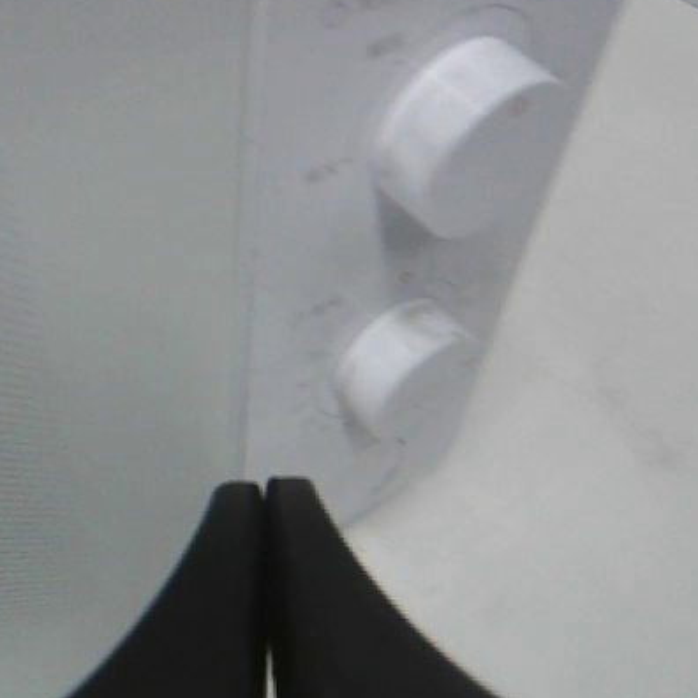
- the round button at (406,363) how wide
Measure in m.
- That'd be about 0.041m.
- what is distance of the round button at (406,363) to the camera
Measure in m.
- It's roughly 0.244m from the lens.
